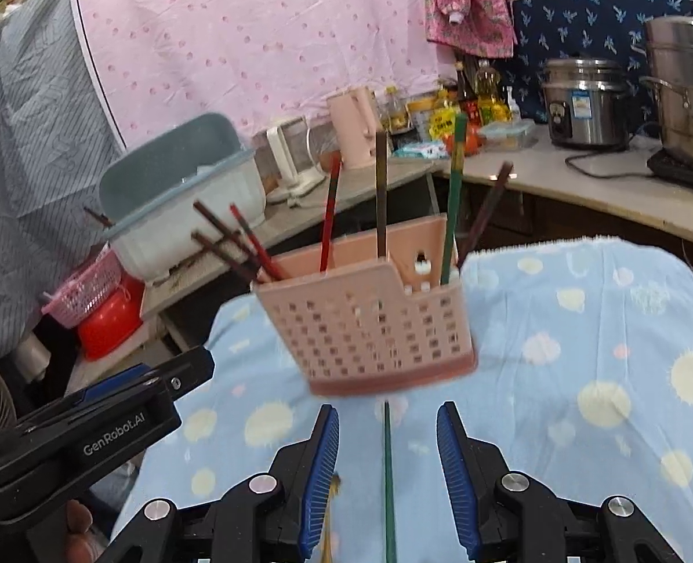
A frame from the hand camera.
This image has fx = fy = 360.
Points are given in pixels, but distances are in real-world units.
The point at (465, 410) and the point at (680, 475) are 20.9 cm apart.
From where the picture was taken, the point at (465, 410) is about 30.2 cm away.
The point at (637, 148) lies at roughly 72.6 cm from the camera.
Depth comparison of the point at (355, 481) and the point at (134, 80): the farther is the point at (134, 80).
